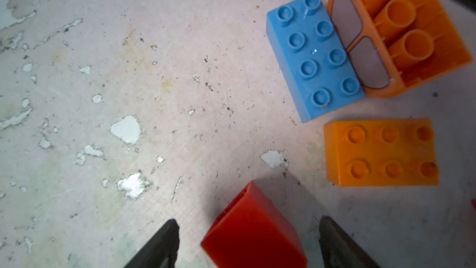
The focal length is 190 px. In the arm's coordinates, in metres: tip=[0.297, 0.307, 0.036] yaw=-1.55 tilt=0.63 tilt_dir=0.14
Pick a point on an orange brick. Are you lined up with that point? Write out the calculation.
Orange brick: pixel (378, 153)
Spot straight below the gripper: (244, 226)
Gap right in the image ≈ 0.069 m
Gap up in the image ≈ 0.035 m
Image right, in the arm's axes = (cos(yaw), sin(yaw)) = (cos(-1.55), sin(-1.55)) = (0.021, -1.000)
Image up, in the arm's axes = (-sin(yaw), cos(yaw)) = (1.000, 0.021)
Move = gap right × image right + gap up × image up = 0.069 × (0.021, -1.000) + 0.035 × (1.000, 0.021) = (0.036, -0.068) m
Goal = tip + move = (0.297, 0.307) + (0.036, -0.068) = (0.333, 0.239) m
Distance to move = √(0.036² + (-0.068)²) = 0.077 m
Lined up (within 0.02 m)? 0.077 ≥ 0.02, so no
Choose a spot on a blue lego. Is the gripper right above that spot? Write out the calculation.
Blue lego: pixel (316, 66)
Spot straight below the gripper: (244, 226)
Gap right in the image ≈ 0.038 m
Gap up in the image ≈ 0.076 m
Image right, in the arm's axes = (cos(yaw), sin(yaw)) = (cos(-1.55), sin(-1.55)) = (0.021, -1.000)
Image up, in the arm's axes = (-sin(yaw), cos(yaw)) = (1.000, 0.021)
Move = gap right × image right + gap up × image up = 0.038 × (0.021, -1.000) + 0.076 × (1.000, 0.021) = (0.077, -0.036) m
Goal = tip + move = (0.297, 0.307) + (0.077, -0.036) = (0.374, 0.271) m
Distance to move = √(0.077² + (-0.036)²) = 0.085 m
Lined up (within 0.02 m)? 0.085 ≥ 0.02, so no
